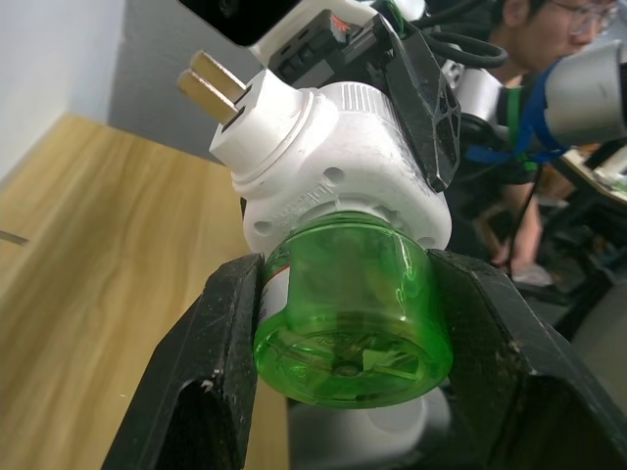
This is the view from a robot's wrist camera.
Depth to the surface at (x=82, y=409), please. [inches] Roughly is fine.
10 inches.
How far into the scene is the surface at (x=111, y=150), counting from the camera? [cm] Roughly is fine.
47 centimeters.
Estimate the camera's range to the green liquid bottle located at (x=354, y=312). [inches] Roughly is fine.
3 inches.
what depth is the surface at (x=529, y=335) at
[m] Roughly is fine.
0.06 meters.
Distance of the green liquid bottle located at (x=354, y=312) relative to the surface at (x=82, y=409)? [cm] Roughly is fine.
28 centimeters.
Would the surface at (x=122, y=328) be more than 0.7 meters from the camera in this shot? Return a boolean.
False
